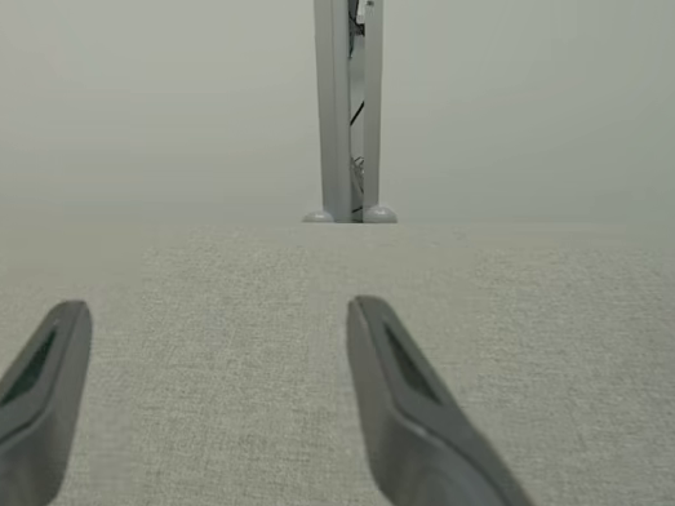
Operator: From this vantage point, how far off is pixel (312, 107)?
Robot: 0.717 meters
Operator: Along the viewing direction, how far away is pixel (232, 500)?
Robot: 0.237 meters
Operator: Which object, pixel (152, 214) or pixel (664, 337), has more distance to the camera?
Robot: pixel (152, 214)
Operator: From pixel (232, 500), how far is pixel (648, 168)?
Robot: 0.642 meters
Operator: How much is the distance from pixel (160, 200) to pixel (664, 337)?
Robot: 0.593 meters
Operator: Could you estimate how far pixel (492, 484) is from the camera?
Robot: 0.077 meters
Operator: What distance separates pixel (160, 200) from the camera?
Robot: 0.780 meters
